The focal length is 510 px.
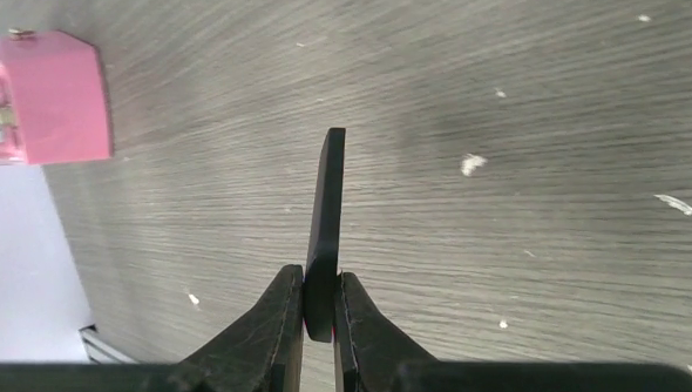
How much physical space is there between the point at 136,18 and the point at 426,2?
8.91 inches

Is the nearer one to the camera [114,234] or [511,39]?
[511,39]

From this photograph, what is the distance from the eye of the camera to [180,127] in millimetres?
328

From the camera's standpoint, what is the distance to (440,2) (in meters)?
0.177

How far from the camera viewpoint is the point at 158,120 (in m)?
0.347

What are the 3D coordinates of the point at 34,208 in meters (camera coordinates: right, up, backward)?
(-0.420, -0.017, -0.665)

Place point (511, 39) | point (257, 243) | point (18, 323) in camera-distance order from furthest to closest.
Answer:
point (18, 323) > point (257, 243) > point (511, 39)

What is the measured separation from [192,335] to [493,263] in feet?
0.990

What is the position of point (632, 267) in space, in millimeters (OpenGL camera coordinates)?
(87, -22, -155)

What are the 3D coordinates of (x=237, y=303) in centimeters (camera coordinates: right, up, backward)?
(-7.4, -7.3, -34.0)

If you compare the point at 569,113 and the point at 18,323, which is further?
the point at 18,323

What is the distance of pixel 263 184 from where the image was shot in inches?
11.05

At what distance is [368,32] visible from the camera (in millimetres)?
202

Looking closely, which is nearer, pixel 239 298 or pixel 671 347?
pixel 671 347

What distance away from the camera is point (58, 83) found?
0.376 m

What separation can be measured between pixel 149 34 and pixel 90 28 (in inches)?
3.76

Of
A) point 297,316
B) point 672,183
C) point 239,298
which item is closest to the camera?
point 297,316

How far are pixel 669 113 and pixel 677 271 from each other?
45mm

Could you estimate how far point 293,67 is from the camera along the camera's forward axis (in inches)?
9.36

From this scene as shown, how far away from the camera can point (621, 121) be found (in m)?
0.148

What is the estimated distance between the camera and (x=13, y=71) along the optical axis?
35.5 centimetres

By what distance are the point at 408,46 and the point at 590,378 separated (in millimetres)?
171

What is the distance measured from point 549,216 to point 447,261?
0.048 meters
